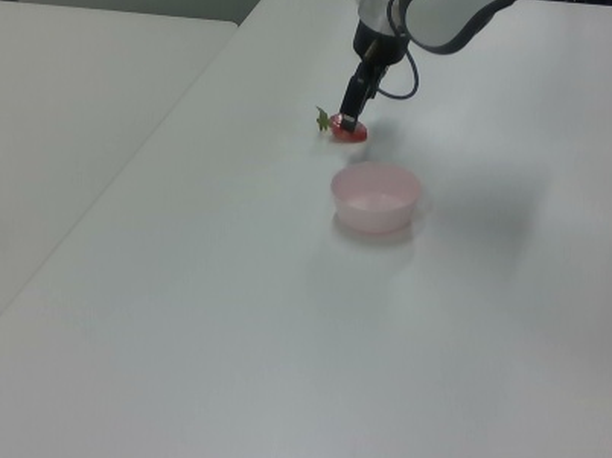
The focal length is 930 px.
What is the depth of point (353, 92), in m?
1.28
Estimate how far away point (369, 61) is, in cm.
127.0
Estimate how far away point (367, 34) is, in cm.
124.7
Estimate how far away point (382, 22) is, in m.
1.21
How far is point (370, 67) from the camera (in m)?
1.28
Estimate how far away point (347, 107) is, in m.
1.30
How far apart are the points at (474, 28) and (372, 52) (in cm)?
21.0
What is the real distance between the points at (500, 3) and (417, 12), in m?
0.09
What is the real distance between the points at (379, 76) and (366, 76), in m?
0.03
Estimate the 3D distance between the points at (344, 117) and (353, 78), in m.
0.08
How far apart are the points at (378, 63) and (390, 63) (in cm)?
1.7
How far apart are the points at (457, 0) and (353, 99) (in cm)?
25.7
